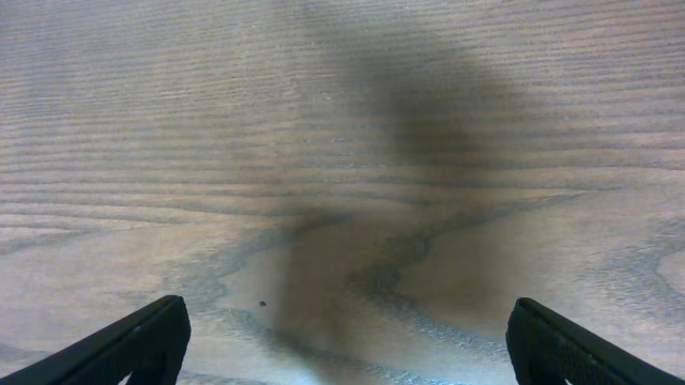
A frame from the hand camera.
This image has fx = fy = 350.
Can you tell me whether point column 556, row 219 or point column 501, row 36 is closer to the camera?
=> Point column 556, row 219.
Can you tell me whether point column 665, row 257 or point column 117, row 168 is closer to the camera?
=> Point column 665, row 257.
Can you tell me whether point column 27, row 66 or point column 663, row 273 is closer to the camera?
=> Point column 663, row 273.
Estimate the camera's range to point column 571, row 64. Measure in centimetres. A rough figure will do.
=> Roughly 17 cm from the viewpoint.
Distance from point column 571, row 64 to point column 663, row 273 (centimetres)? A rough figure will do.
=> Around 11 cm.
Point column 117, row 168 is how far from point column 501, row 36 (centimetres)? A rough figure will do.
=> Estimated: 23 cm.
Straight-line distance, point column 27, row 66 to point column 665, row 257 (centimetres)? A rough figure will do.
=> Somewhere around 38 cm.
